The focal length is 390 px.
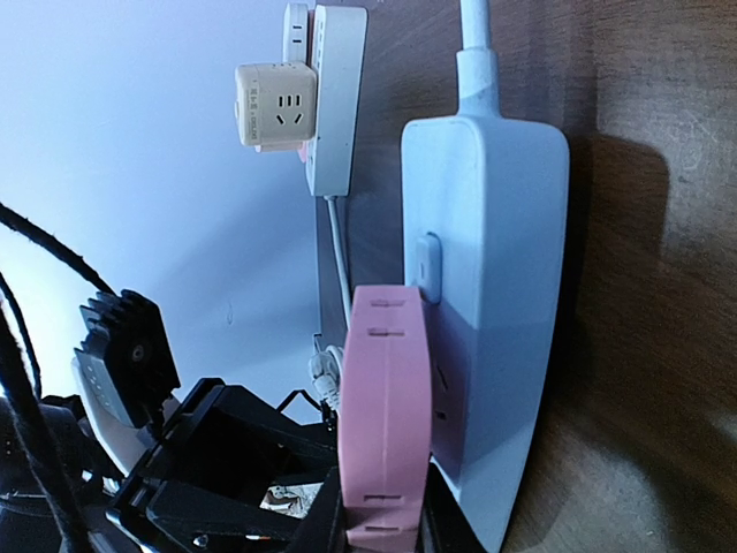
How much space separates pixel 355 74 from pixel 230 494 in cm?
28.4

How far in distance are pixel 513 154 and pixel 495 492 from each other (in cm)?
9.7

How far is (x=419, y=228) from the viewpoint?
0.10 m

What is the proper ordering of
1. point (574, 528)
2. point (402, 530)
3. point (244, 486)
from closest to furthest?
point (402, 530) → point (574, 528) → point (244, 486)

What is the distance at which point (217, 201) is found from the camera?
1.718 ft

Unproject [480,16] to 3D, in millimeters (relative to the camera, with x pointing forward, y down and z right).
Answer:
(75, -60, 25)

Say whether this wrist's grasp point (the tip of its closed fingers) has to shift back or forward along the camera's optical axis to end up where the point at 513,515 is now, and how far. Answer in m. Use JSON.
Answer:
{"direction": "forward", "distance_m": 0.032}

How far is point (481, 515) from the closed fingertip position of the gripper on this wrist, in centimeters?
4.4

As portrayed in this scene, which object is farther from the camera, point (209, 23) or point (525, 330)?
point (209, 23)

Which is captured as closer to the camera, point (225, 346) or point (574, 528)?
point (574, 528)

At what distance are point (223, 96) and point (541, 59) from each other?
50.6cm

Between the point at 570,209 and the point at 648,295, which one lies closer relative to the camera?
the point at 648,295

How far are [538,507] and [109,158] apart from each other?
61.4 cm

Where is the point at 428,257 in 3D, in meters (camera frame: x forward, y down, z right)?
(0.093, -0.004, 0.013)

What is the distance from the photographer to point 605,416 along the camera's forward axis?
3.32 inches

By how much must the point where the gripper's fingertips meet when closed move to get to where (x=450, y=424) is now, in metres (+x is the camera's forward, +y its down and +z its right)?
(0.003, -0.015, 0.018)

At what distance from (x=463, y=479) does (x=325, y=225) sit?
388 mm

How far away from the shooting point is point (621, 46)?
6.6 cm

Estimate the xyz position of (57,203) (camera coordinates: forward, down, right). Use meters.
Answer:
(0.450, -0.107, -0.480)

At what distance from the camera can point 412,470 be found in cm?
6.5

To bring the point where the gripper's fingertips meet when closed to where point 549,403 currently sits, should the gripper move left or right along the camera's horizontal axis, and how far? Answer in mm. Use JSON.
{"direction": "right", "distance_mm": 52}

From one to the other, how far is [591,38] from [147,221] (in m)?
0.58

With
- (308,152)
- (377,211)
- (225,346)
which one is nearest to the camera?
(377,211)

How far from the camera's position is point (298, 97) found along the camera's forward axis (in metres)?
0.26

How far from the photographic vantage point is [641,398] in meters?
0.07

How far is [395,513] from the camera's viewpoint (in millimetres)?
69

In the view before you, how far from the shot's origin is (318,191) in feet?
1.06
